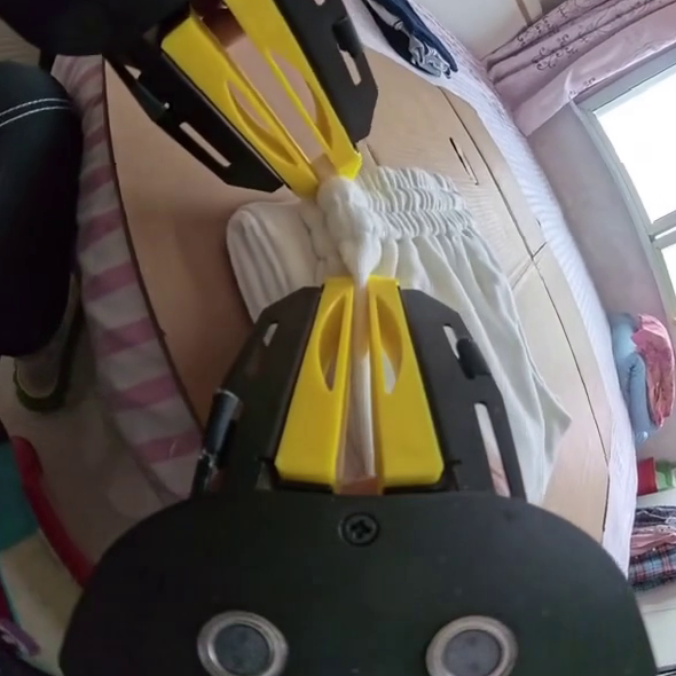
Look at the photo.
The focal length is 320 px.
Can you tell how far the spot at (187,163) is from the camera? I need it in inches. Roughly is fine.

Its depth is about 9 in.

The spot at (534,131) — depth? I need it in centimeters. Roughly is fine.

I'd estimate 210 cm.

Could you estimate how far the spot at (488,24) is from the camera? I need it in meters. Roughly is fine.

1.50 m, roughly.

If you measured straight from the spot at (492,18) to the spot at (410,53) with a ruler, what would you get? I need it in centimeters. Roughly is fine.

Looks like 176 cm.

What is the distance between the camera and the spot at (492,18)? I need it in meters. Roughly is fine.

That's 1.45 m.

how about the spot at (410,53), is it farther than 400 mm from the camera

yep

